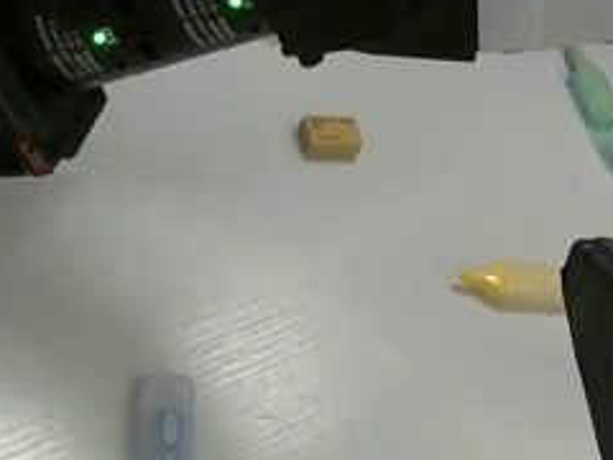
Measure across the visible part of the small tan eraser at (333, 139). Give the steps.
Real span: about 3.7 cm
Opposite edges: (297, 139), (361, 139)
Apparent span = 361 - 297 = 64 px
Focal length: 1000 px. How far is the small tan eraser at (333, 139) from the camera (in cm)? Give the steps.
Distance = focal length * real span / apparent span = 1000 * 3.7 / 64 = 57.8 cm
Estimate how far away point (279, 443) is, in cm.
45.3
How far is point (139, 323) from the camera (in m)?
0.467
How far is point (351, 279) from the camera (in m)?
0.523
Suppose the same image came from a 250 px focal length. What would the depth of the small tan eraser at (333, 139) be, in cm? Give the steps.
Distance = focal length * real span / apparent span = 250 * 3.7 / 64 = 14.5 cm
